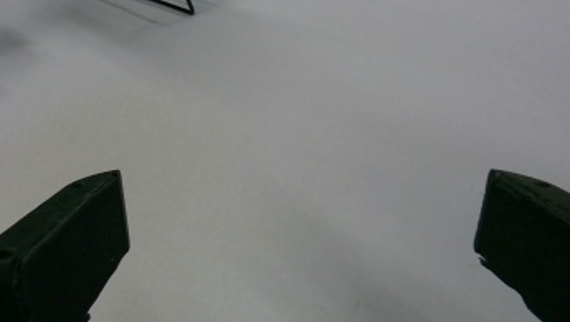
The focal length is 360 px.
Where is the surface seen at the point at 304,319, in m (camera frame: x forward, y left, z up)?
(0.152, -0.008, -0.067)

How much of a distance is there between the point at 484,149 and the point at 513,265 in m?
0.126

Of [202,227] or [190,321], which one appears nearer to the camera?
[190,321]

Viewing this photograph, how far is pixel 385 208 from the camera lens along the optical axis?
180 mm

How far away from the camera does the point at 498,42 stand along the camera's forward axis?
24.7cm

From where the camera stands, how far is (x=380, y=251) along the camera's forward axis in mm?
167

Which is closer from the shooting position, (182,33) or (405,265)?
(405,265)

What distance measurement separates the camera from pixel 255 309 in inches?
6.21

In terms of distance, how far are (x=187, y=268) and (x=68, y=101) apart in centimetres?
19.7

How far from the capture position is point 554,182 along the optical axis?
0.176m

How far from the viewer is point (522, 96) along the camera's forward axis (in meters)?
0.214

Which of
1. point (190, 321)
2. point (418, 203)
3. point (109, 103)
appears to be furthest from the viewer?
point (109, 103)

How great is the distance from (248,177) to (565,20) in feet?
0.783

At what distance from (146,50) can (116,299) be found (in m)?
0.226

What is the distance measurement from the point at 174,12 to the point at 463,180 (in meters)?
0.308

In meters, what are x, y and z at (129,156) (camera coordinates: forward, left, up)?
(0.232, 0.103, 0.003)

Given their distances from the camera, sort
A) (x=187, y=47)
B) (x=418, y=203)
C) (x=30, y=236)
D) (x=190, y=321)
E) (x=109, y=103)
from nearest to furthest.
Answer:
(x=30, y=236)
(x=190, y=321)
(x=418, y=203)
(x=109, y=103)
(x=187, y=47)

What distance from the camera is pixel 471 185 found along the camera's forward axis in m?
0.182

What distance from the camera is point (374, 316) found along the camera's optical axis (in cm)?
15.0

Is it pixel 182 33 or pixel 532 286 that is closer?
pixel 532 286

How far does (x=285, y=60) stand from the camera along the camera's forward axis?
10.75 inches

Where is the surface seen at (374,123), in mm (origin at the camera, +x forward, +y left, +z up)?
(218, -53, 23)

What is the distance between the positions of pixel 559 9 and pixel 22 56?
1.536 ft
